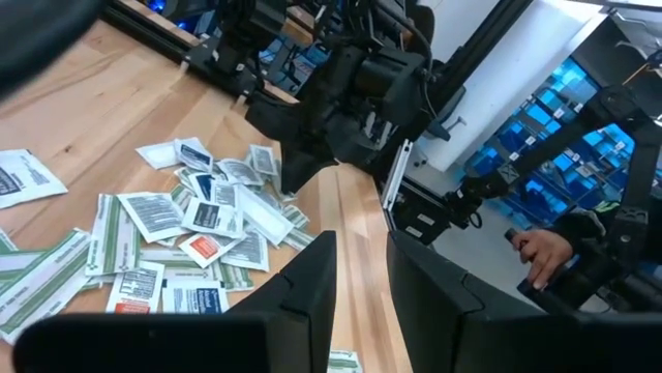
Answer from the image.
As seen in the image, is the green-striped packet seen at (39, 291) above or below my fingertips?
below
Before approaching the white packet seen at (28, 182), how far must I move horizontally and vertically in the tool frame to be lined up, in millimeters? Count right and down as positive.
[-247, 27]
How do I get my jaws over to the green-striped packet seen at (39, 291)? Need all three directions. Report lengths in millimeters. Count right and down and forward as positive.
[-194, 76, 76]
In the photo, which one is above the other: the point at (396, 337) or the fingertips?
the fingertips
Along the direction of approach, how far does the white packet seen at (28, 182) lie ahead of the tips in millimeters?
146
